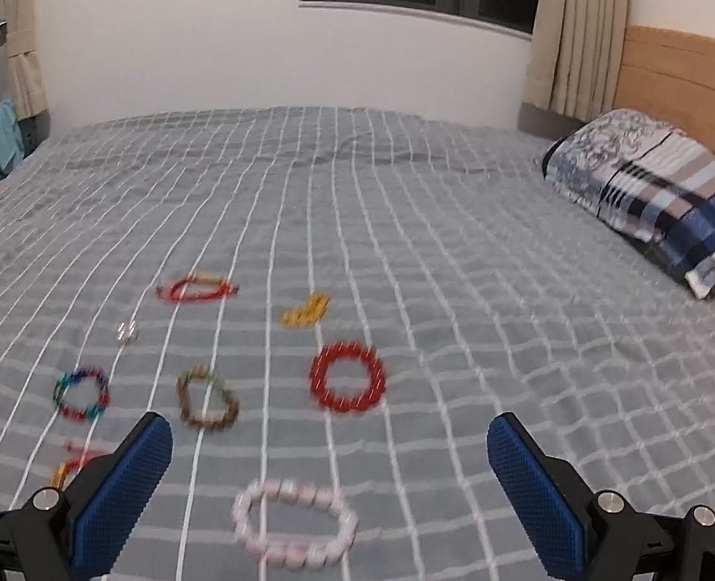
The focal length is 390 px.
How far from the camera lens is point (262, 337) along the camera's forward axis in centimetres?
36.9

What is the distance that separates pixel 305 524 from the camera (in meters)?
0.21

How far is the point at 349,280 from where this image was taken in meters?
0.47

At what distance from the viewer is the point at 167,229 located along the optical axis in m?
0.57

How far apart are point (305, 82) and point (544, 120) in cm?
85.4

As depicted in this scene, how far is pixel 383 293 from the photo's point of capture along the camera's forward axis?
1.475 feet

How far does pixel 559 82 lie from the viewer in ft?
3.39

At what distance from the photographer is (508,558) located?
0.20 meters

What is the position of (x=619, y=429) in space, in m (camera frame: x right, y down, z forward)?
(0.253, 0.127, 0.294)

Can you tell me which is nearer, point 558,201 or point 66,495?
point 66,495

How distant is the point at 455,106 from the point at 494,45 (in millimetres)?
275

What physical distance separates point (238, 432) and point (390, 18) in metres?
1.26

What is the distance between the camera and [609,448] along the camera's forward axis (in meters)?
0.28

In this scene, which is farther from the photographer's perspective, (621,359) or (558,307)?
(558,307)

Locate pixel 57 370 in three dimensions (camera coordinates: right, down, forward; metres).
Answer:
(-0.294, 0.076, 0.295)

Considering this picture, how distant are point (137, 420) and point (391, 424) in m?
0.21

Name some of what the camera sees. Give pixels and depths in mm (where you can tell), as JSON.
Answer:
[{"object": "brown beaded bracelet", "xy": [207, 398]}, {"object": "pale pink beaded bracelet", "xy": [295, 525]}, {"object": "white grid", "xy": [450, 290], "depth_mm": 463}, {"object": "multicoloured beaded bracelet", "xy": [82, 395]}, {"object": "blue-and-white patterned pillow", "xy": [672, 202]}]

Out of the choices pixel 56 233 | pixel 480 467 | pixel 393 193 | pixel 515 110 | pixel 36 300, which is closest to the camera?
pixel 480 467
